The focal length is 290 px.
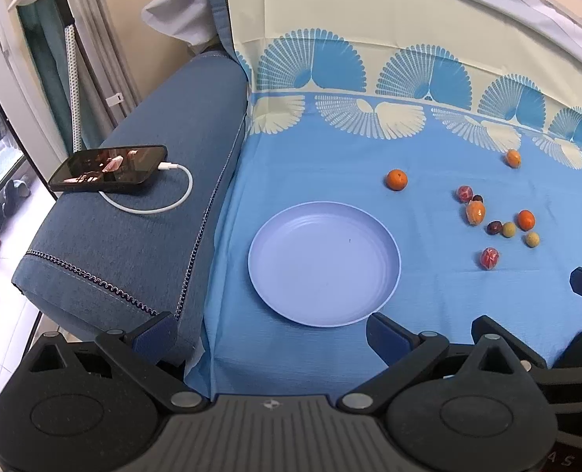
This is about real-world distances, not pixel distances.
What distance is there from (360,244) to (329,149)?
252 mm

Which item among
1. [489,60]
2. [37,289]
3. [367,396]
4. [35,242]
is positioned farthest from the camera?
[489,60]

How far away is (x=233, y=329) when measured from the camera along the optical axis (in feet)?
1.111

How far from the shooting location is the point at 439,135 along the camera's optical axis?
0.597 meters

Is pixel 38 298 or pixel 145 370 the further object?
pixel 38 298

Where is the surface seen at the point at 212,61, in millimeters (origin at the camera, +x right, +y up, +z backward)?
(-184, 428, -599)

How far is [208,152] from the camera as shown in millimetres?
435

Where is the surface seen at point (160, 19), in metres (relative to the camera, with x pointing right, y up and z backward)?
(-0.318, 0.556, -0.529)

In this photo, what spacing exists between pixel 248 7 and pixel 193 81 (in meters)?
0.260

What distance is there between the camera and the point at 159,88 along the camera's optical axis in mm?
500

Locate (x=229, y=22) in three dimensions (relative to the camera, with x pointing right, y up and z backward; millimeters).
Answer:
(-144, 536, -572)

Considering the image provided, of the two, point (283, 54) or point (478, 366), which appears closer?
point (478, 366)

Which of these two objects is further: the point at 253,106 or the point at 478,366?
the point at 253,106

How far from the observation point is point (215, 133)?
464 millimetres

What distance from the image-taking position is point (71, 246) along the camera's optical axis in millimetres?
236

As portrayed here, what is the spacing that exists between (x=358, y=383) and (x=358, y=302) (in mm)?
104

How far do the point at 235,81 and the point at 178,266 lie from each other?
466mm

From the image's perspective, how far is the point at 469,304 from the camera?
345 mm

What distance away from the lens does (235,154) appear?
22.03 inches

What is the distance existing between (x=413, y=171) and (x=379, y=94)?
27.0 cm

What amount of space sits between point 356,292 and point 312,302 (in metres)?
0.060

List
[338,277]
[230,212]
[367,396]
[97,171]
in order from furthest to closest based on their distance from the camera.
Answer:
[230,212]
[338,277]
[97,171]
[367,396]

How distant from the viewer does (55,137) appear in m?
0.711
